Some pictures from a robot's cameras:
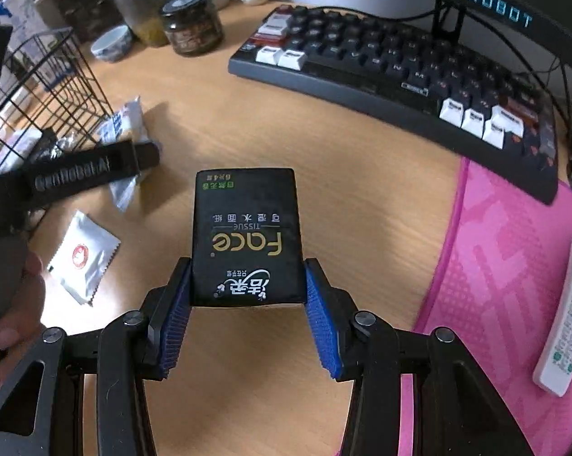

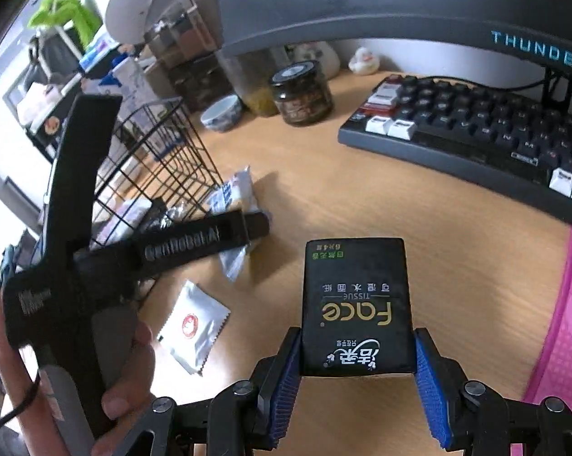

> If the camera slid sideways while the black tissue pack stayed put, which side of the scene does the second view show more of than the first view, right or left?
Left.
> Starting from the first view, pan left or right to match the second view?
Left.
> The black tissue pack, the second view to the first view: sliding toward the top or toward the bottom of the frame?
Toward the top.
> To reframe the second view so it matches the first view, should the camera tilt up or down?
Down.
